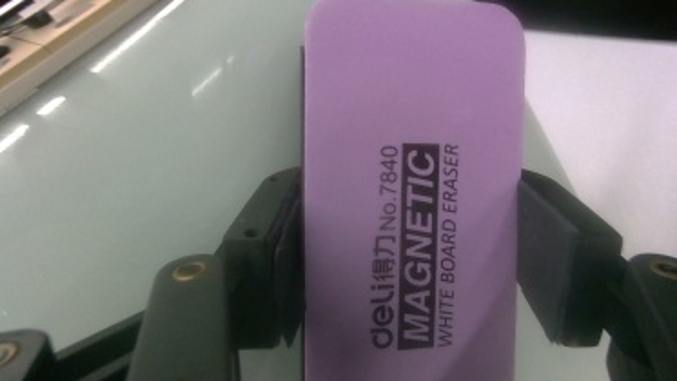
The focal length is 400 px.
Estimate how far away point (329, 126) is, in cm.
7.7
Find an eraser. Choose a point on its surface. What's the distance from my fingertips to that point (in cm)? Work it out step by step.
Where the fingertips would meet: at (400, 198), depth ≈ 11.4 cm
Eraser: at (416, 58), depth ≈ 7.9 cm
Forward = object depth − fingertip depth = 7.9 − 11.4 = -3.5 cm
Right of the fingertips ≈ 0.0 cm
Down from the fingertips ≈ -3.0 cm
Total distance = √(forward² + right² + down²) = √((-3.5)² + 0.0² + (-3.0)²) = 4.6 cm
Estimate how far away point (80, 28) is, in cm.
114.4
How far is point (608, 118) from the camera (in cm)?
36.6
